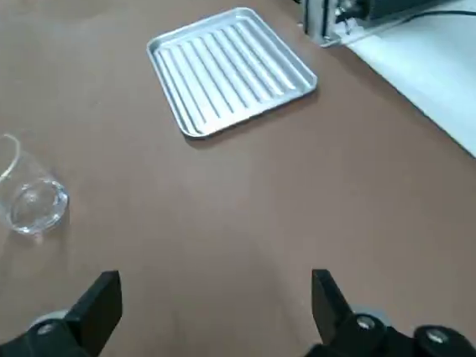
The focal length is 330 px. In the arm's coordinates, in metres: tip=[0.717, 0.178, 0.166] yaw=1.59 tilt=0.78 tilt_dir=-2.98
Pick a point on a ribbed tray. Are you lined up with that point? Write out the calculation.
Ribbed tray: pixel (225, 70)
Going straight down, the gripper lands at: (254, 332)
Error right in the image ≈ -0.031 m
Error up in the image ≈ 0.358 m
Image right, in the arm's axes = (cos(yaw), sin(yaw)) = (cos(1.59), sin(1.59)) = (-0.019, 1.000)
Image up, in the arm's axes = (-sin(yaw), cos(yaw)) = (-1.000, -0.019)
Move = error right · image right + error up · image up = -0.031 · (-0.019, 1.000) + 0.358 · (-1.000, -0.019) = (-0.357, -0.038) m
Target = tip + move = (0.717, 0.178) + (-0.357, -0.038) = (0.360, 0.140) m
Length of the move = √((-0.357)² + (-0.038)²) = 0.359 m
Lined up (within 0.02 m)? 0.359 ≥ 0.02, so no
